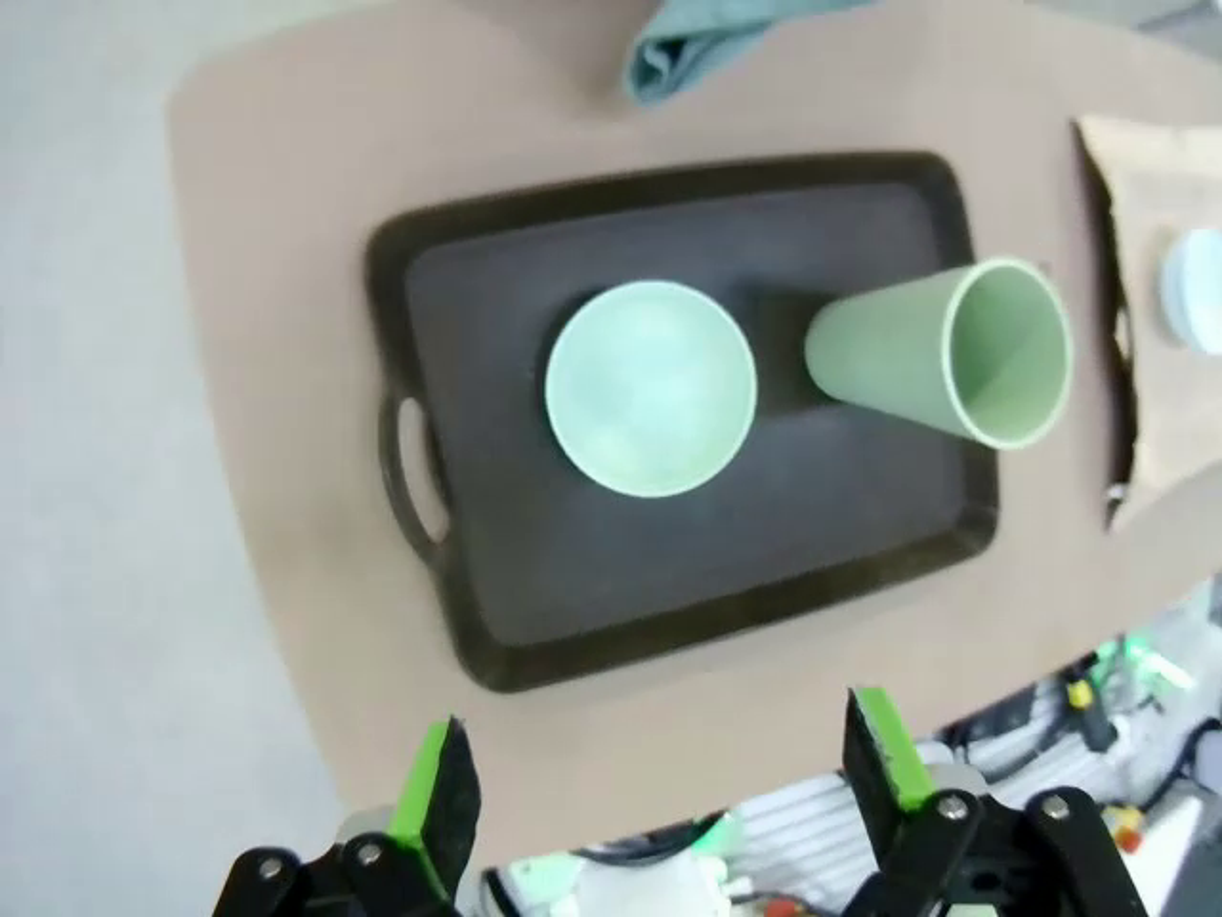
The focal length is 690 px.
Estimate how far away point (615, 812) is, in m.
0.469
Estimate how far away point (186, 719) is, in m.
0.421
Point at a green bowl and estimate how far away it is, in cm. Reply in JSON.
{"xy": [652, 367], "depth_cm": 40.9}
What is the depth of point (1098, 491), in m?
0.511
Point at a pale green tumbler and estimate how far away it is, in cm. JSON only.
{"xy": [940, 344], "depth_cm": 27.4}
